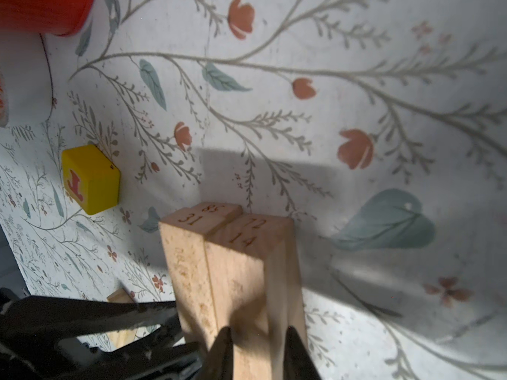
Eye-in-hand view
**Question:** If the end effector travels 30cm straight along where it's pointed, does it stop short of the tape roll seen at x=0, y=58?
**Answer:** No.

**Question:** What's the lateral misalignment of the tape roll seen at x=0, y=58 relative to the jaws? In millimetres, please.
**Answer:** 146mm left.

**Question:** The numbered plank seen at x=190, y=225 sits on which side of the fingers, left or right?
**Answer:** Left.

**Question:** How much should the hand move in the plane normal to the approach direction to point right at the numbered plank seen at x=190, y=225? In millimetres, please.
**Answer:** 25mm left and 36mm up.

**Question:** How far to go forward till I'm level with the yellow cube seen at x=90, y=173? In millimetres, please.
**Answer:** About 77mm.

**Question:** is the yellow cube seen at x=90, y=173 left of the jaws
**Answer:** Yes.

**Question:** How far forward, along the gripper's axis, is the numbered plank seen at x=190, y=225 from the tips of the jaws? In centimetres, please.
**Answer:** About 2.0cm.

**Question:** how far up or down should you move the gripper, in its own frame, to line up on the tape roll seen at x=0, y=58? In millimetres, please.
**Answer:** 89mm up.

